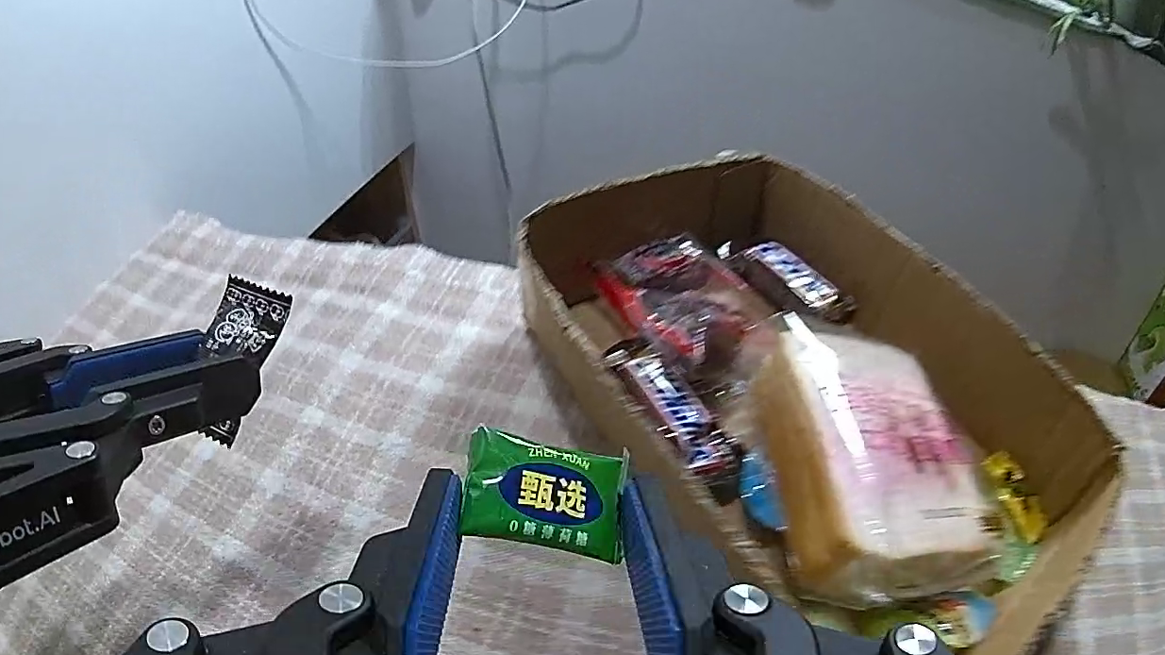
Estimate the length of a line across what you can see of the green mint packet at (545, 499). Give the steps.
Actual span ≈ 2.1 cm
Edges: (537, 545), (556, 447)
Apparent span = sqrt((556 - 537)^2 + (545 - 447)^2) = 100 px
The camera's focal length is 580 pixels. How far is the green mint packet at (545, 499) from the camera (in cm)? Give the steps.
Distance from the camera = focal length * actual span / apparent span = 580 * 2.1 / 100 = 12.2 cm
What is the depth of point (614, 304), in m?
0.278
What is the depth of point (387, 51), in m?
0.650
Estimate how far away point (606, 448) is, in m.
0.242
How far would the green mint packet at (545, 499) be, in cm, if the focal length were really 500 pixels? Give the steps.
Distance from the camera = focal length * actual span / apparent span = 500 * 2.1 / 100 = 10.5 cm
